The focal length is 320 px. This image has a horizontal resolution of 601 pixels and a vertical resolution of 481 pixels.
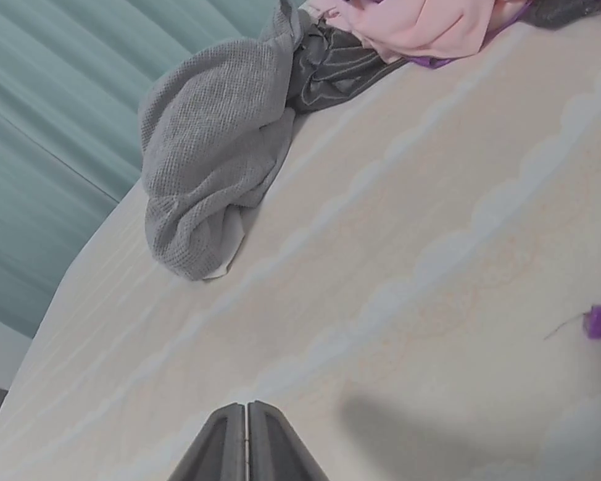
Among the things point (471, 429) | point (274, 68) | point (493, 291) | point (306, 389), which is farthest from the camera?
point (274, 68)

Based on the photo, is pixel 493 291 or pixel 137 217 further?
pixel 137 217

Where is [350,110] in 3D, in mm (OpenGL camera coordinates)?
(42, 102, -247)

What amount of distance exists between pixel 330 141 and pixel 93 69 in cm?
139.8

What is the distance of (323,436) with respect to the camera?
0.352 ft

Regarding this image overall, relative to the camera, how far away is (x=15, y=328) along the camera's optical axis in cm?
180.7

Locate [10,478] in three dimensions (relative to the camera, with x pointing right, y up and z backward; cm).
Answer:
(-42.0, -37.1, -28.5)

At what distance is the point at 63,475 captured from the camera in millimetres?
199

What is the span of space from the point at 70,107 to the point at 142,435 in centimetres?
153.1

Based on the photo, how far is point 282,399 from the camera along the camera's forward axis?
12.9 cm

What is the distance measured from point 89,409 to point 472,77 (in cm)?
40.7

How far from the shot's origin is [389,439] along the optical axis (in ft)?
0.307

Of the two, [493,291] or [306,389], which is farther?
[306,389]

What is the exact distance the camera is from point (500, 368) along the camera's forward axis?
86mm

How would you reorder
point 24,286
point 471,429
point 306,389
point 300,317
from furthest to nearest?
point 24,286 → point 300,317 → point 306,389 → point 471,429

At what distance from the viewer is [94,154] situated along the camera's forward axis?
4.224 ft

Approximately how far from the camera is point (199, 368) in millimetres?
177

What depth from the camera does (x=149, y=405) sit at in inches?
7.29

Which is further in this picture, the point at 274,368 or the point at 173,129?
the point at 173,129

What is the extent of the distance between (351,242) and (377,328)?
0.051 m

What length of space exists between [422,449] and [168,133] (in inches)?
10.21

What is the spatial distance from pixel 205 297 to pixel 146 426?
9.9 centimetres

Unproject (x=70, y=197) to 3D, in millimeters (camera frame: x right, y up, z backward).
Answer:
(-1178, 231, -1373)
